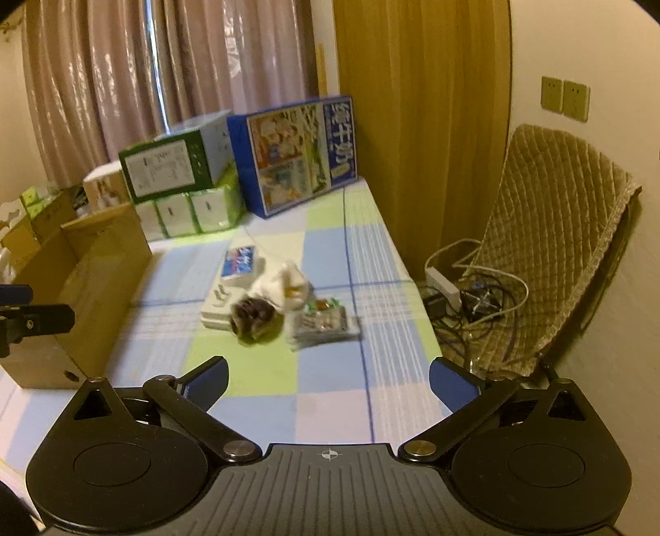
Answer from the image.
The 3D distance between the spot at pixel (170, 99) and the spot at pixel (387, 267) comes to 1475 mm.
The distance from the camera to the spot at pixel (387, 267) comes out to 474 mm.
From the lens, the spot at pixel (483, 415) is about 67 mm away.
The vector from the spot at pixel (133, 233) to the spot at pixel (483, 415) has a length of 603 mm.
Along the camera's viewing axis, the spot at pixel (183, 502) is 38 mm out.
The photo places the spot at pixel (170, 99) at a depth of 1204 mm.
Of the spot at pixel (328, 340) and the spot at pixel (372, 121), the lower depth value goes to the spot at pixel (328, 340).
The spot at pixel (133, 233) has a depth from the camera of 491 mm.
